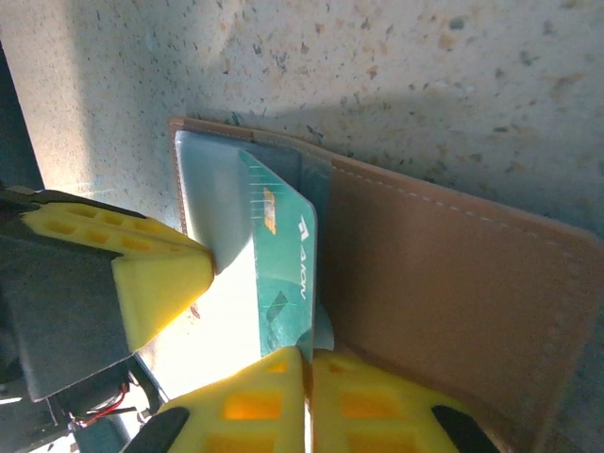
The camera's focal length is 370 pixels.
From the camera's viewpoint, is pixel [267, 334] closer in than pixel [528, 201]?
A. No
B. Yes
Answer: A
From the camera's viewpoint, is pixel [580, 229] closer in than pixel [489, 432]?
A. Yes
B. No
Answer: A
From the camera's viewpoint, is pixel [483, 256] closer in than pixel [88, 279]?
A. Yes
B. No
Answer: A
need distance pixel [528, 201] to pixel [580, 229]
A. 4 centimetres
B. 2 centimetres
C. 1 centimetre
Answer: C
What's the depth to pixel [544, 304]?
A. 3 centimetres
B. 5 centimetres
C. 7 centimetres
Answer: C
Estimate how far pixel [544, 304] lies from pixel [88, 279] in the physical scene.
A. 6 centimetres
B. 12 centimetres
C. 4 centimetres
D. 8 centimetres
Answer: B
